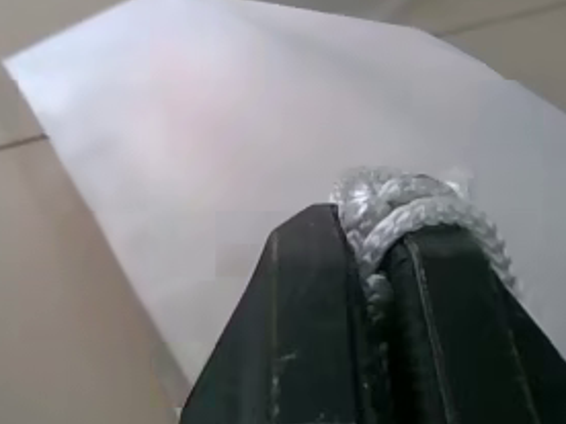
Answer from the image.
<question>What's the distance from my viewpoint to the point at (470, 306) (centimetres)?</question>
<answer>Somewhere near 7.0 cm.</answer>
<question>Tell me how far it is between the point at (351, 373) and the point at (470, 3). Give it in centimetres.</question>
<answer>Just about 41.0 cm.</answer>
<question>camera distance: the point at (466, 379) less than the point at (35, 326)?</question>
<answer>Yes.</answer>
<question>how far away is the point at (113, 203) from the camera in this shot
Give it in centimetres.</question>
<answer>About 23.0 cm.</answer>
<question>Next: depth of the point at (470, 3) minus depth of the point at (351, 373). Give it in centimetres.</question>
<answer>The point at (470, 3) is 37.6 cm farther back.</answer>
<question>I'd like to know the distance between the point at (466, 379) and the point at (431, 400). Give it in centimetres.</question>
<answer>Estimated: 0.3 cm.</answer>
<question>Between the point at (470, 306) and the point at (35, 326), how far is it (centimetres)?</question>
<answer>Roughly 18.1 cm.</answer>
